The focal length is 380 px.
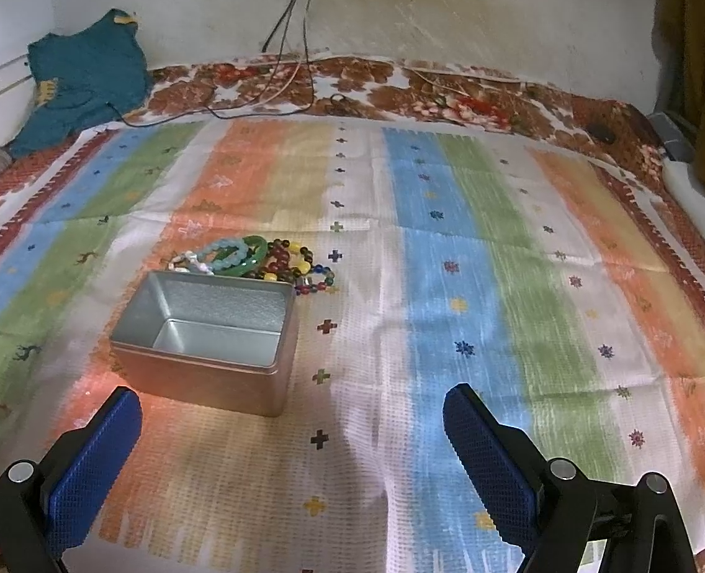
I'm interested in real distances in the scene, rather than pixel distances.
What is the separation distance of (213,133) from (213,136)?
0.048ft

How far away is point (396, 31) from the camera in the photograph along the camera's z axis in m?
0.93

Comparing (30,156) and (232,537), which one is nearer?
(232,537)

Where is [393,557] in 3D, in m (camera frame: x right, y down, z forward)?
(0.034, 0.180, 0.208)

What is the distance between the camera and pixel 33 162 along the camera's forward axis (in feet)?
2.06

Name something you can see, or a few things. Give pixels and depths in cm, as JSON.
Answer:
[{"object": "floral bedspread", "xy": [486, 100], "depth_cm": 89.2}]

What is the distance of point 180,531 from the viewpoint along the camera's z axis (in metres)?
0.21

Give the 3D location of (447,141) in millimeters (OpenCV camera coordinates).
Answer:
(206, -303, 749)

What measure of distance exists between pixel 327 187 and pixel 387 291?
8.92 inches

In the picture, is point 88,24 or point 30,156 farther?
point 88,24

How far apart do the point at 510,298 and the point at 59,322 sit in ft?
1.70

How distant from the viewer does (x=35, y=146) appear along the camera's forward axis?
667mm

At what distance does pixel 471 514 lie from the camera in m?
0.24

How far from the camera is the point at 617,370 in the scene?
354 millimetres

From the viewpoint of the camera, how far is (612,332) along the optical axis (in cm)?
39.8

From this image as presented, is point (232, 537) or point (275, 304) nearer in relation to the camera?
point (232, 537)

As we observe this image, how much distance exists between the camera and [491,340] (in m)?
0.38

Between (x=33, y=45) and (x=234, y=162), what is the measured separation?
3.332 ft
